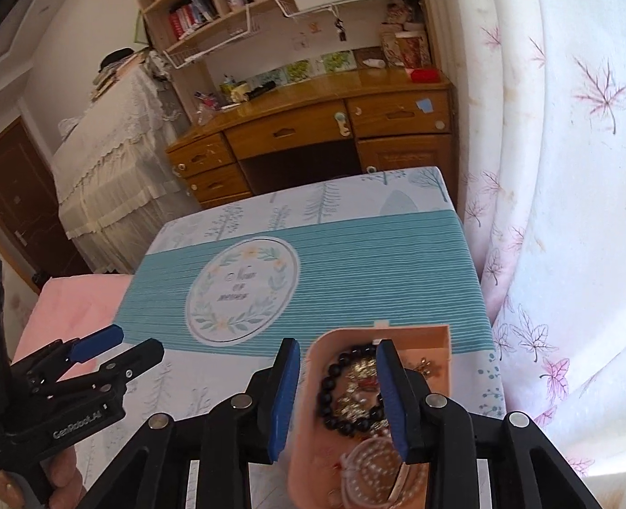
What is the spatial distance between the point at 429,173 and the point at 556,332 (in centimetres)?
35.6

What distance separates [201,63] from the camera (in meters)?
1.230

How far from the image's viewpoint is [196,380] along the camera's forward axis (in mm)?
330

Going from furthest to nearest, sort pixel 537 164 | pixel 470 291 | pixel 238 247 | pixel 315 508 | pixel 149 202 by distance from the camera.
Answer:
pixel 149 202 > pixel 238 247 > pixel 537 164 > pixel 470 291 > pixel 315 508

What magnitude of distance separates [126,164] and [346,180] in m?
1.217

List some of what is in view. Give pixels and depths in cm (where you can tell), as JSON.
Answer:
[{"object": "pink box", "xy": [435, 339], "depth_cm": 25.0}, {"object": "white pearl strand", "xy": [370, 468]}, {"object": "black bead bracelet", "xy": [330, 388]}]

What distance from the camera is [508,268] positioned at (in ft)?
1.631

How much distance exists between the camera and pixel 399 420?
2.81 inches

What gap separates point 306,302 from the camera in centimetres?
36.4

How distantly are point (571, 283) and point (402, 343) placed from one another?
0.715 ft

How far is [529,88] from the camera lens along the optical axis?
0.866 feet

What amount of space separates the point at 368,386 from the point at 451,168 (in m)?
0.918

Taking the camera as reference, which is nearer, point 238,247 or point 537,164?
point 537,164

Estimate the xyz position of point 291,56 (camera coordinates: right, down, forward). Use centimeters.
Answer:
(-13.2, -103.9, 120.1)

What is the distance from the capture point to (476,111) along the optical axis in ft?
1.597

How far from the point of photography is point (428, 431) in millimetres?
62

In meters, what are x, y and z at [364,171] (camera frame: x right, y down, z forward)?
(0.190, -0.316, 1.023)
